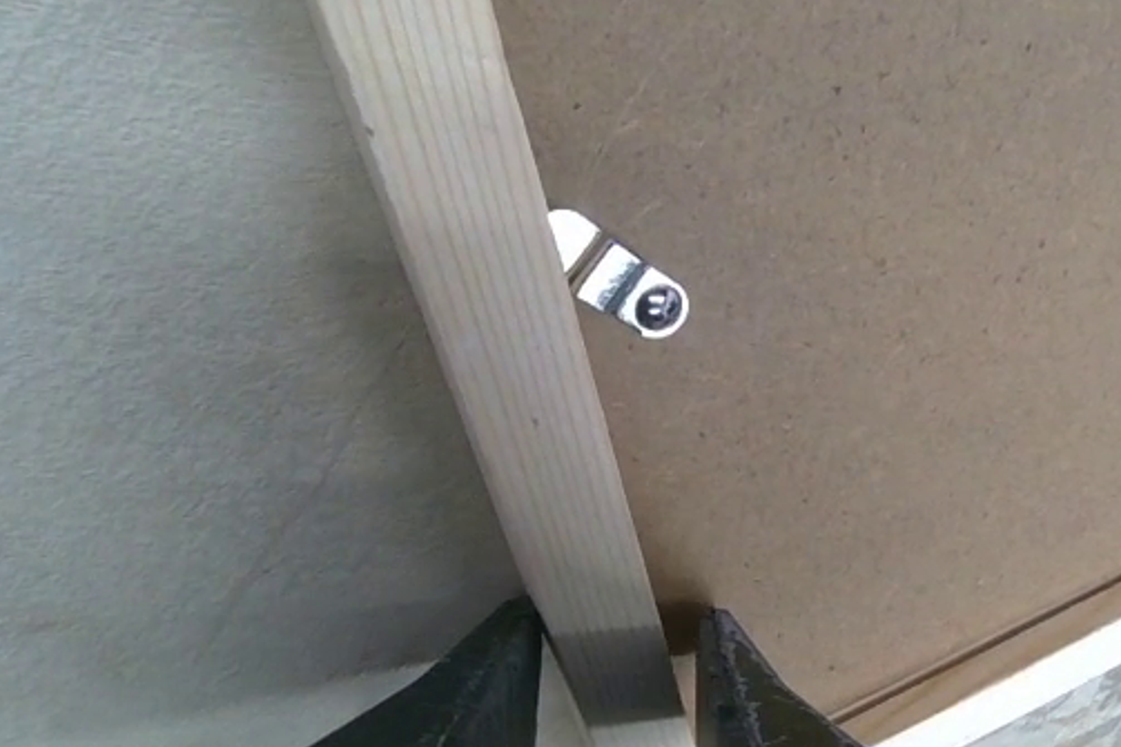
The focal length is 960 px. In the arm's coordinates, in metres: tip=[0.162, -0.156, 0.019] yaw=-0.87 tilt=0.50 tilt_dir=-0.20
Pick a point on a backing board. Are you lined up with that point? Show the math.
Backing board: pixel (1110, 204)
Where the gripper would land: (618, 625)
Offset right in the picture ~ 0.079 m
Offset up in the picture ~ 0.058 m
Picture right, in the arm's axes = (cos(yaw), sin(yaw)) = (cos(-0.87), sin(-0.87)) = (0.645, -0.764)
Picture up, in the arm's axes = (-sin(yaw), cos(yaw)) = (0.764, 0.645)
Move = offset right * picture right + offset up * picture up = 0.079 * (0.645, -0.764) + 0.058 * (0.764, 0.645) = (0.095, -0.023) m
Target = tip + move = (0.162, -0.156) + (0.095, -0.023) = (0.257, -0.179) m
Length of the move = sqrt(0.095**2 + (-0.023)**2) = 0.098 m
Lined up (within 0.02 m)? 0.098 >= 0.02, so no
